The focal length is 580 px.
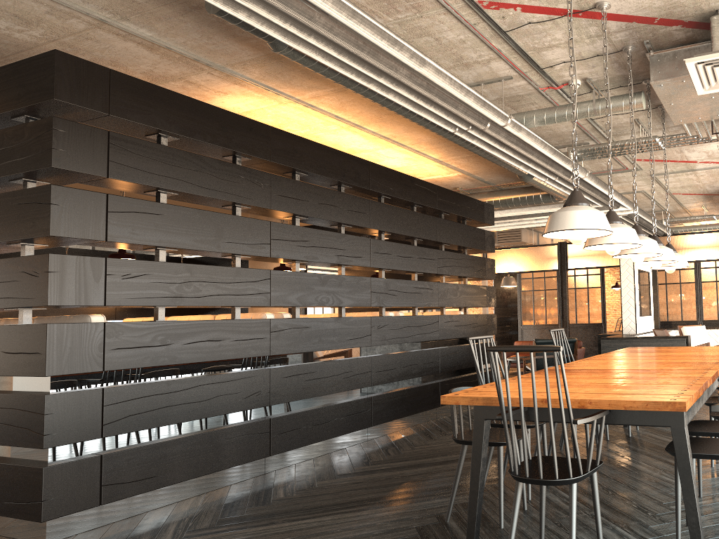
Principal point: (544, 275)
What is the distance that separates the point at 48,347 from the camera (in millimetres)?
3189

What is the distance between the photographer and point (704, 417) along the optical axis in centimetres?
627

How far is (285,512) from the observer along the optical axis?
11.7 feet

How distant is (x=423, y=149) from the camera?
6.68 meters

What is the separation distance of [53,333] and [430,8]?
2.85m

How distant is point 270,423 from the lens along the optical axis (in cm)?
454

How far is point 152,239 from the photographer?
375 cm

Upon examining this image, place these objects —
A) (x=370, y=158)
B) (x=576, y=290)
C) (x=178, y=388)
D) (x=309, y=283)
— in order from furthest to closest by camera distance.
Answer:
(x=576, y=290) → (x=370, y=158) → (x=309, y=283) → (x=178, y=388)

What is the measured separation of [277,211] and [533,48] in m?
2.43

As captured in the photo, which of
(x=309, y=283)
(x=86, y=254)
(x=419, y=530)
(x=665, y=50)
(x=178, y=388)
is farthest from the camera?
(x=86, y=254)

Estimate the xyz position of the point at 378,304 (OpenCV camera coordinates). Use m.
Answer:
(-1.66, 0.29, 5.82)

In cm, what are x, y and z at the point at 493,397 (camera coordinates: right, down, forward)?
(-23, 56, 267)

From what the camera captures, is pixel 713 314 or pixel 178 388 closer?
pixel 178 388

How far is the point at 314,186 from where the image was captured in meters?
5.10

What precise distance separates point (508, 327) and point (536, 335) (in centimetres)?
556

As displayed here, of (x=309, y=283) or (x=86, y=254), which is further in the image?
(x=86, y=254)

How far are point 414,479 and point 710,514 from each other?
2.10m

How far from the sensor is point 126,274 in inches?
141

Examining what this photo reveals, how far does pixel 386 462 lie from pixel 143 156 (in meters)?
2.82

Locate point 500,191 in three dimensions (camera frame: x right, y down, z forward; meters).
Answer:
(-0.65, -1.23, 8.54)

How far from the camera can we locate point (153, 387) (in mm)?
3706

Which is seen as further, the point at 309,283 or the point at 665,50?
the point at 309,283

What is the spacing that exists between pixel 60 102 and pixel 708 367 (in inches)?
163
